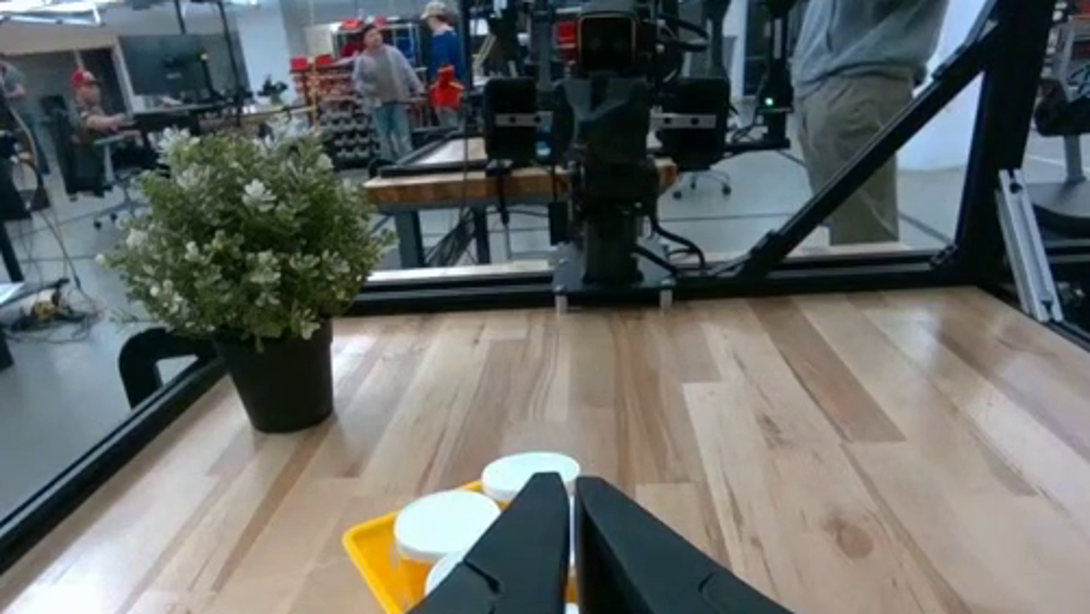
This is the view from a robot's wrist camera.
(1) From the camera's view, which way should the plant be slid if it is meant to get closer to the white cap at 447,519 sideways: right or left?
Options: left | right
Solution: right
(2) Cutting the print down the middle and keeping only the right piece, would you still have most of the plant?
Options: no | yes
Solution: no
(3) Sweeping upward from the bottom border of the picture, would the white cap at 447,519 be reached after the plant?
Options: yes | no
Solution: no
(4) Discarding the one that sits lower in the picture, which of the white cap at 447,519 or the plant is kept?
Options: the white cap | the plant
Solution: the plant
